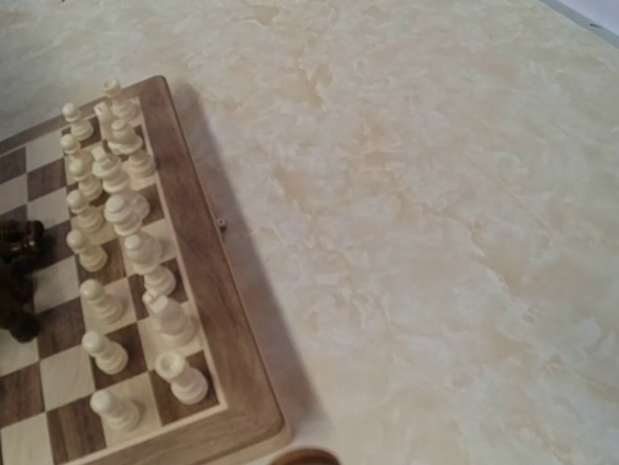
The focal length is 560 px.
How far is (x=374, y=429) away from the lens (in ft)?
0.86

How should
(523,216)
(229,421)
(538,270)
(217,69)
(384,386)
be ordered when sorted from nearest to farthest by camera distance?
1. (229,421)
2. (384,386)
3. (538,270)
4. (523,216)
5. (217,69)

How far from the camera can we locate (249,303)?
0.31 metres

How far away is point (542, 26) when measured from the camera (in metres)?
0.42

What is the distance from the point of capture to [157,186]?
0.34 m

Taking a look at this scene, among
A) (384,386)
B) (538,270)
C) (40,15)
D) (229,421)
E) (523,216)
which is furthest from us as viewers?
(40,15)

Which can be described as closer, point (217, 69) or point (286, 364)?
point (286, 364)

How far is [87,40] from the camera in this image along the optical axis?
0.51 m

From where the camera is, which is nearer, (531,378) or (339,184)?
(531,378)

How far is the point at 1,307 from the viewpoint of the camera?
0.27m

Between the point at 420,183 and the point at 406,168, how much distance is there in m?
0.01

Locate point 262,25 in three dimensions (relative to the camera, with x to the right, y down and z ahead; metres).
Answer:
(-0.041, -0.180, 0.472)

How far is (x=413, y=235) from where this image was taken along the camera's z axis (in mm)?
323

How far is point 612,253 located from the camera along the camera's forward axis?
29.4 centimetres

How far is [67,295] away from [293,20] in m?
0.30

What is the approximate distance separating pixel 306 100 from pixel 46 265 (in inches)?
8.36

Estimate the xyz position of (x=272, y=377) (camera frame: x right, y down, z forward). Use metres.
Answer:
(-0.019, 0.075, 0.286)

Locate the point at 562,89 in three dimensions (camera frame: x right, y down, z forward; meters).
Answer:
(0.180, -0.102, 0.373)

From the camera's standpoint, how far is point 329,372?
0.928 feet

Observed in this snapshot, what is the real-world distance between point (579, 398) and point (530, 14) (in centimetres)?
31.9

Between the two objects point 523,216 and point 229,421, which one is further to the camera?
point 523,216

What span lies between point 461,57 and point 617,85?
0.12 meters
